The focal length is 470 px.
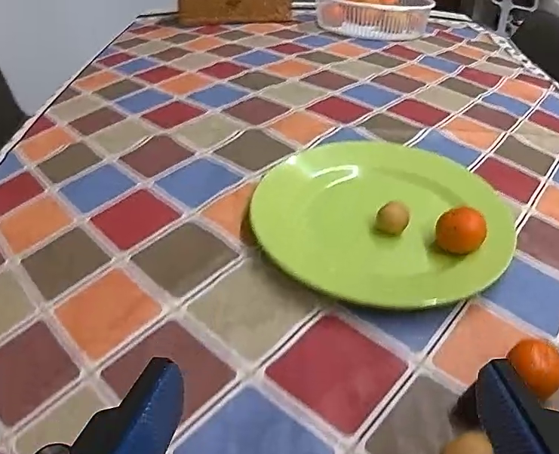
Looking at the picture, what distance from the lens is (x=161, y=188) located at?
440 millimetres

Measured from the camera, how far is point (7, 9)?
1.15 m

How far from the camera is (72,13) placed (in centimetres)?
160.7

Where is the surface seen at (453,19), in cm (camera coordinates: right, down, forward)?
(45.1, -56.2, 108.8)

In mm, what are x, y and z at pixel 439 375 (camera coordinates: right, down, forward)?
(99, 93, 268)

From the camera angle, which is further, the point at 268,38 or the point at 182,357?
the point at 268,38

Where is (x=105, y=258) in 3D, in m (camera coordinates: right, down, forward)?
(-0.143, 0.025, 0.362)

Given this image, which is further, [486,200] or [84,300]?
[486,200]

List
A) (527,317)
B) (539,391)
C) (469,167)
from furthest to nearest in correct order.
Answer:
(469,167), (527,317), (539,391)

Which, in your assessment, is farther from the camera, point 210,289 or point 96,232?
point 96,232

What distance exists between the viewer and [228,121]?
1.815 ft

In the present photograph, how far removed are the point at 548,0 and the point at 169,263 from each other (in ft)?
7.46

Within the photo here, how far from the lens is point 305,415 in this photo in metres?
0.25

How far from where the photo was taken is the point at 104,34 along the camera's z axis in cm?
191.0

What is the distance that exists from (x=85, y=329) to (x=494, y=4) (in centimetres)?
234.1

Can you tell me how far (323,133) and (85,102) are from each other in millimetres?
366

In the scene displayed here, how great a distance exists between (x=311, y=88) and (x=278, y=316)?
416 millimetres

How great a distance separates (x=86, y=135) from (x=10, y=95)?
715mm

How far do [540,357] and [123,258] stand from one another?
31.1 centimetres

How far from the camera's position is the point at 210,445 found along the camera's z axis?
23.7 cm

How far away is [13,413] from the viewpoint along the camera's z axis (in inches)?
9.72

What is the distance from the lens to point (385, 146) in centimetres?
45.8

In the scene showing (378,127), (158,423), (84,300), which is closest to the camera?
(158,423)
